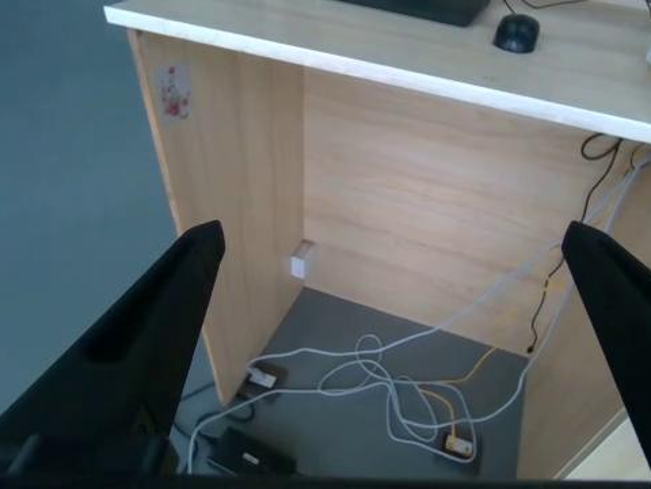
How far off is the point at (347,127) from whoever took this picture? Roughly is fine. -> ~101 centimetres
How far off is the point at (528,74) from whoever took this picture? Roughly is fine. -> ~46 centimetres
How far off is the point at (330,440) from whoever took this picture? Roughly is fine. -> ~108 centimetres
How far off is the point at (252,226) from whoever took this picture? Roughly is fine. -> ~99 centimetres
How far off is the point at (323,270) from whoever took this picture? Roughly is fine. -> ~134 centimetres
